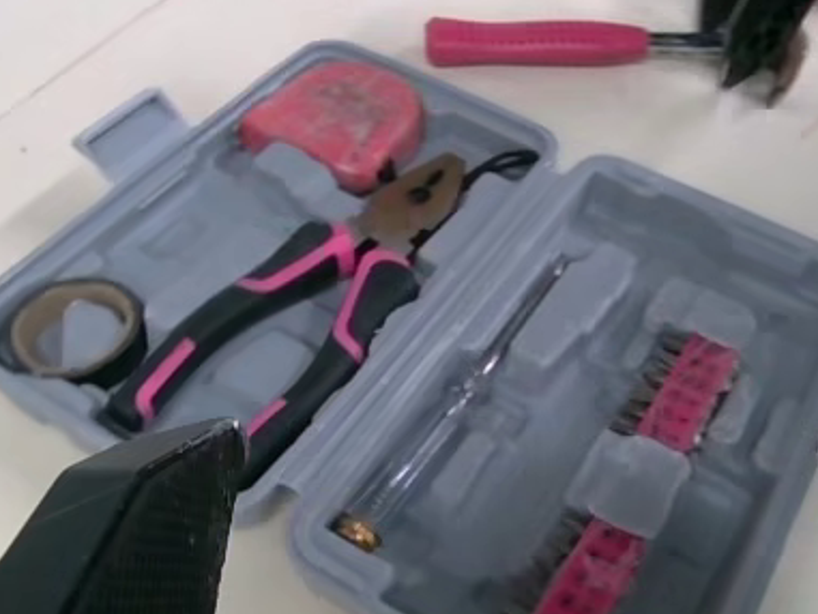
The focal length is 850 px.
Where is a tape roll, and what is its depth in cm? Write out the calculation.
Position in the image: (39, 314)
Opposite edges: (9, 333), (144, 333)
Span in pixels = 144 − 9 = 135 px
Physical span ≈ 4.2 cm
Distance from the camera = focal length × physical span / span in pixels = 850 × 4.2 / 135 = 26.4 cm
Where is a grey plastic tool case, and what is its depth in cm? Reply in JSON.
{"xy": [192, 211], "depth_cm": 30.1}
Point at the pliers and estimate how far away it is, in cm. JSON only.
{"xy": [368, 250], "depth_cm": 29.1}
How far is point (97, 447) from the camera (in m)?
0.240
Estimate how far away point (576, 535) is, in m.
0.236
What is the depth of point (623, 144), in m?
0.354
